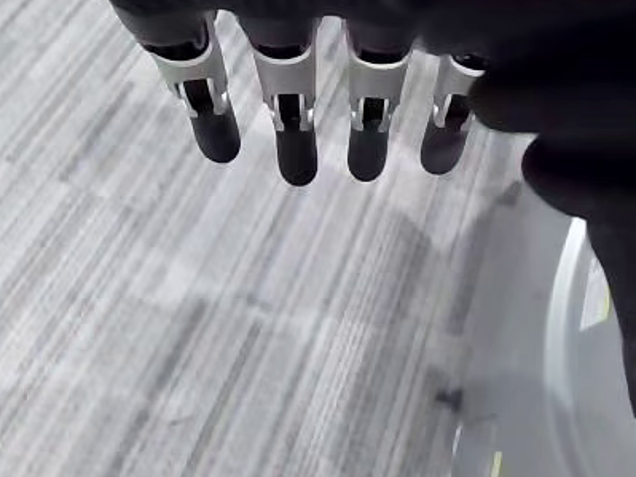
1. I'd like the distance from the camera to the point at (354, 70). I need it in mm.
140 mm
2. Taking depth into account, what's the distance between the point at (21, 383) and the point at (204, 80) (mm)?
516 mm
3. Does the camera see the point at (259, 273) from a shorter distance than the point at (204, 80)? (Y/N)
N
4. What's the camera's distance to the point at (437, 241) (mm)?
612 mm
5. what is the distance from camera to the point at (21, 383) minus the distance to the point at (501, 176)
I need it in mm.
-110 mm
